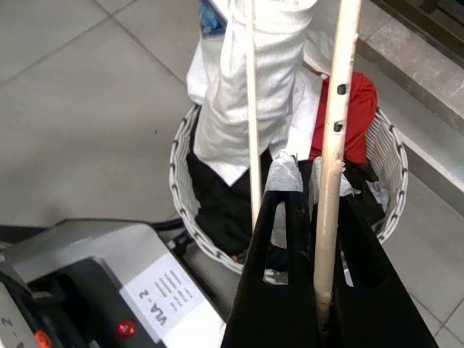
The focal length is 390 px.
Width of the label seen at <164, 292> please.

roughly 9.5 centimeters

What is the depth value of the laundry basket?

It's 63.8 centimeters away.

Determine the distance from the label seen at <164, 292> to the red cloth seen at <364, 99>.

Roughly 43.4 centimeters in a straight line.

